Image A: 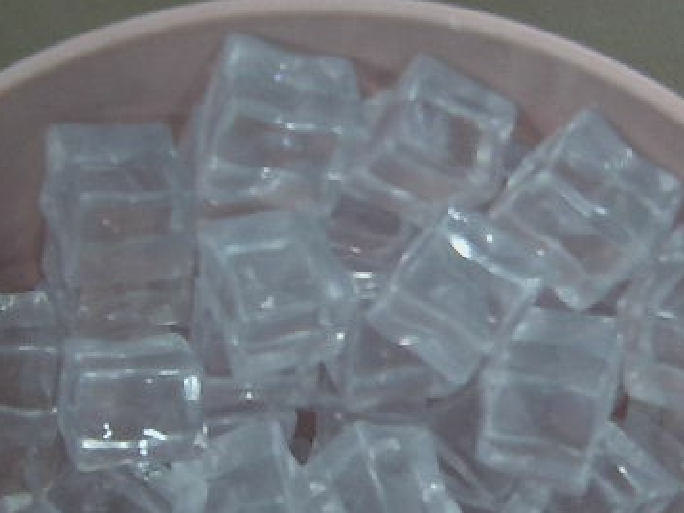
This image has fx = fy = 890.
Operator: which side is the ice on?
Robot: right
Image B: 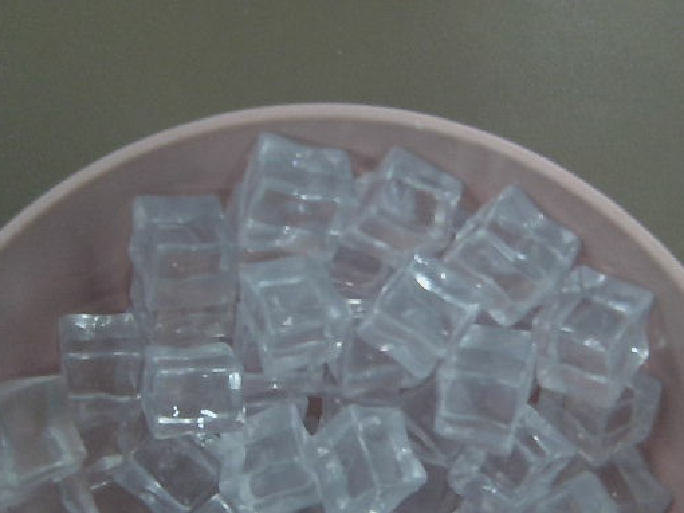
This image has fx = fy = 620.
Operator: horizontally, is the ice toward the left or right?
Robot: right
